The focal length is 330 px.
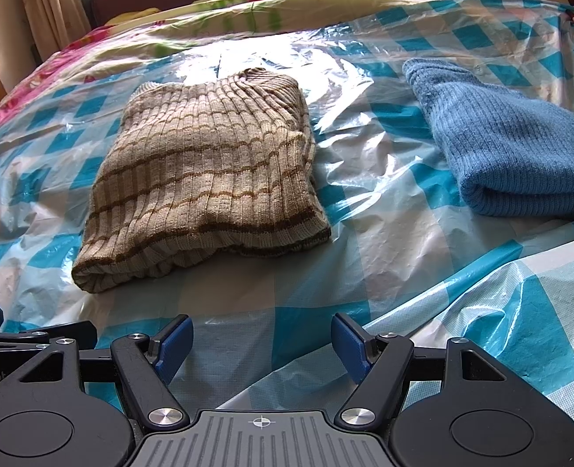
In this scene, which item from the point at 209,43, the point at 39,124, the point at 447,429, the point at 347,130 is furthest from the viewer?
the point at 209,43

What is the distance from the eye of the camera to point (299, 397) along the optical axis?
14.3 cm

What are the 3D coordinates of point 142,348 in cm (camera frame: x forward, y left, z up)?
(8.6, 4.3, -3.4)

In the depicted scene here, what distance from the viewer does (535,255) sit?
134mm

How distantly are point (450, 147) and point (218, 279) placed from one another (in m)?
0.18

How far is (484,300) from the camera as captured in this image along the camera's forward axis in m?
0.14

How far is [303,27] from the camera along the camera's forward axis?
1.768 feet

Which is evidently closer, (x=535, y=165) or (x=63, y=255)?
(x=535, y=165)

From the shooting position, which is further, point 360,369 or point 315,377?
point 315,377

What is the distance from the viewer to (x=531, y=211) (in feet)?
0.57

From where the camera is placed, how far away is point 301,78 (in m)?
0.37

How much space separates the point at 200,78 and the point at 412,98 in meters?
0.28

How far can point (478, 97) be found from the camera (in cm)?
22.0

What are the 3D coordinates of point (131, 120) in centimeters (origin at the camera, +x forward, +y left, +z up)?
(30.0, 16.0, 11.9)

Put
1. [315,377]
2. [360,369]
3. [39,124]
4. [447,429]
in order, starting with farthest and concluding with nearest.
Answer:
[39,124], [315,377], [360,369], [447,429]

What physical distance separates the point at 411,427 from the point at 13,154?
58.6cm

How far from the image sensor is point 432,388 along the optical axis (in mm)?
110

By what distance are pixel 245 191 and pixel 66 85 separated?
63.6 centimetres

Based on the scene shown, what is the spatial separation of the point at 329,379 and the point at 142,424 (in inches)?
4.46

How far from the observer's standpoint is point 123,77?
1.649 feet

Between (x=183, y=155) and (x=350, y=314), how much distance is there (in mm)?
148

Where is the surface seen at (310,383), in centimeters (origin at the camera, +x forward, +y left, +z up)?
(14.8, -1.2, -7.3)

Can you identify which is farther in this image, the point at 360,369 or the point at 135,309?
the point at 135,309
